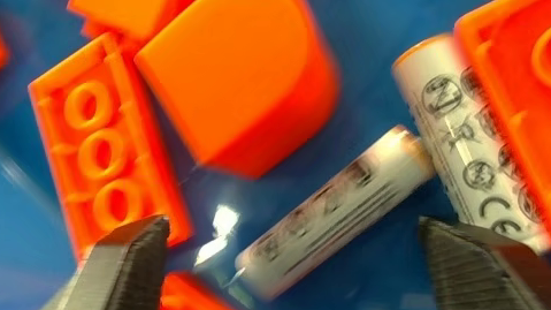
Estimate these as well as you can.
A grasp on the rounded orange brick requires a jaw opening of about 37 millimetres.
